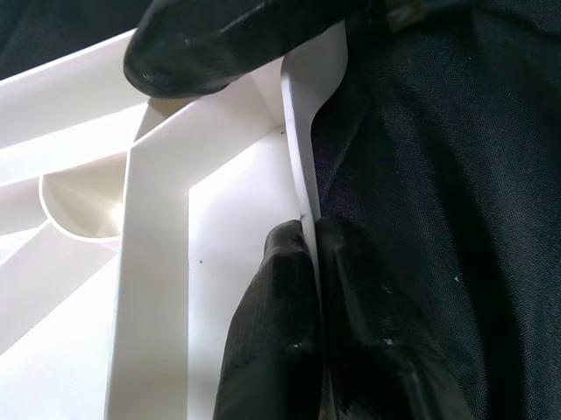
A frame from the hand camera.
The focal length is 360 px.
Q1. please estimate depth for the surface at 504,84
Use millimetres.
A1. 111 mm or so.

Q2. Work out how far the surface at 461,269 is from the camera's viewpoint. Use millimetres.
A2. Around 100 mm.

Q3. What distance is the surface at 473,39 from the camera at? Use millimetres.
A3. Maybe 117 mm.

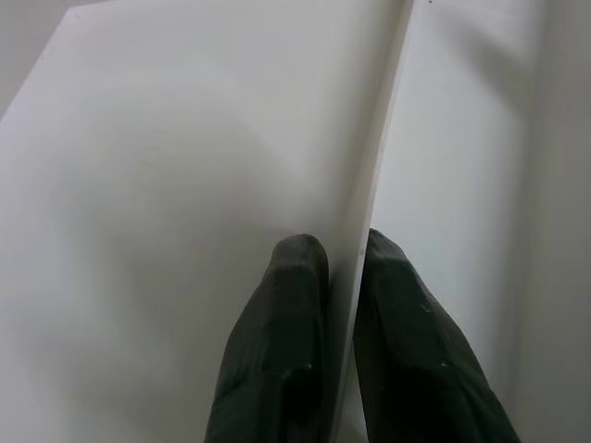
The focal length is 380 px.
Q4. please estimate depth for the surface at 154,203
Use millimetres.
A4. 122 mm or so.

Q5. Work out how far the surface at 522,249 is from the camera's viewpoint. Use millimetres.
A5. Around 103 mm.

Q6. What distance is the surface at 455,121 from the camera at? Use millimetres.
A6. Maybe 123 mm.

